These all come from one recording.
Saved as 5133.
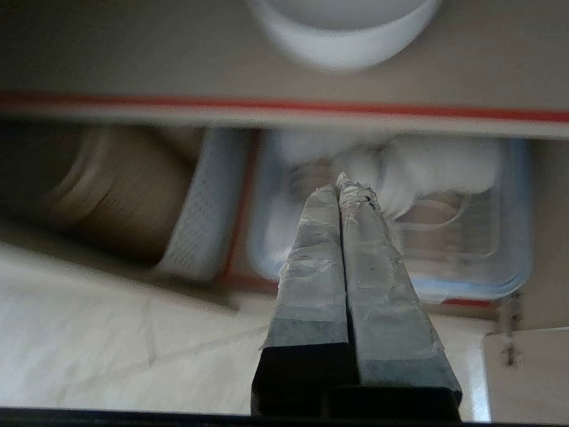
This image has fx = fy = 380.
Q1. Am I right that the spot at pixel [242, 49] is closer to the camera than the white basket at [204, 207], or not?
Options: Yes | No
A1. Yes

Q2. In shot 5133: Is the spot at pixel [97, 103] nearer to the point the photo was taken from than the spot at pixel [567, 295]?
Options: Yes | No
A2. Yes

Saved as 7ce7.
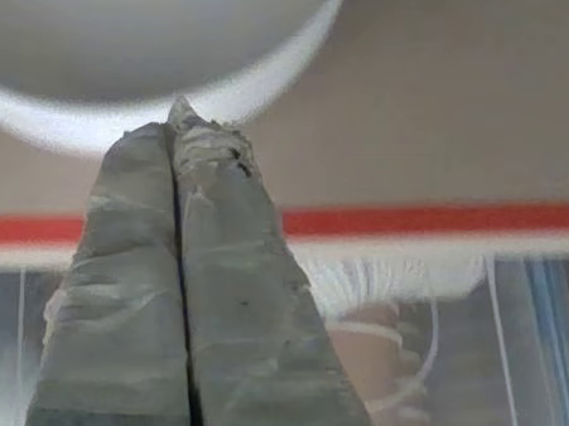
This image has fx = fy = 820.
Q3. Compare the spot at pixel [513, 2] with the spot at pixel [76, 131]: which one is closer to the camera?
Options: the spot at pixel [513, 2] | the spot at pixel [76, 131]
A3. the spot at pixel [76, 131]

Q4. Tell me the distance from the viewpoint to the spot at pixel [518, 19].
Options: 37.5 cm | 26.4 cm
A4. 26.4 cm

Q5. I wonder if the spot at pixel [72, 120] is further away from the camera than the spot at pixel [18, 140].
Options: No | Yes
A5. No

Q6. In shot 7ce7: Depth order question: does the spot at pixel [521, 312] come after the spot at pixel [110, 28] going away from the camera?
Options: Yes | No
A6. Yes

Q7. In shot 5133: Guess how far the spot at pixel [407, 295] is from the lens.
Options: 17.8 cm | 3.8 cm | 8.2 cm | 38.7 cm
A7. 8.2 cm

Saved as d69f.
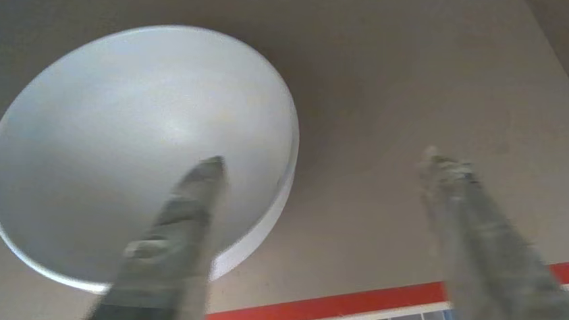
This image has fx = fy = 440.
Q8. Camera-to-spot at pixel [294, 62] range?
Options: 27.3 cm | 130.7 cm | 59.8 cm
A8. 27.3 cm

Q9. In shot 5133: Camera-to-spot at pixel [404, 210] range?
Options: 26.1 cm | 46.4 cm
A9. 46.4 cm

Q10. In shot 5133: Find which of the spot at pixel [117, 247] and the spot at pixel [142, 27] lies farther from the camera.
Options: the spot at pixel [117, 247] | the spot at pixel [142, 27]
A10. the spot at pixel [117, 247]

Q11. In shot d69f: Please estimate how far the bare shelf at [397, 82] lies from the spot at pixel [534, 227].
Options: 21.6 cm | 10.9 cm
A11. 10.9 cm

